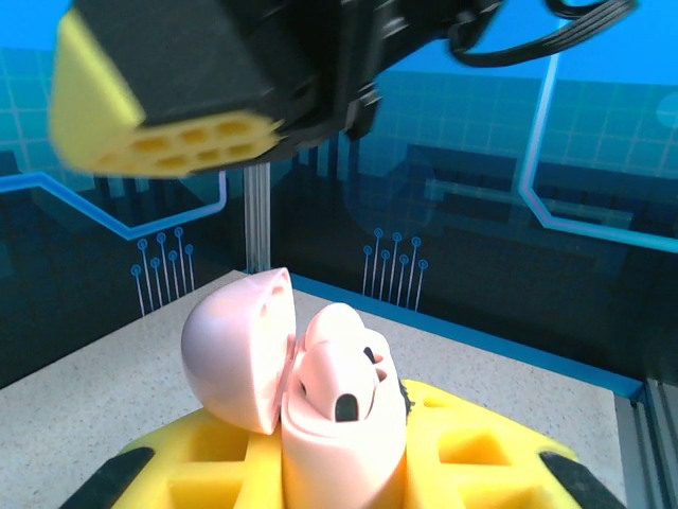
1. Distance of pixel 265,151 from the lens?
About 13.4cm
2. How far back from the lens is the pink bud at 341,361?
About 6.5cm
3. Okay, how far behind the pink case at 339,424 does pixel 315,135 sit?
About 7.3cm
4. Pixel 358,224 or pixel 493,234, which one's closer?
Pixel 493,234
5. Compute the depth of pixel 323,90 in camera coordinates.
About 11.7cm
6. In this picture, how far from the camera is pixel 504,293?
About 67.9cm
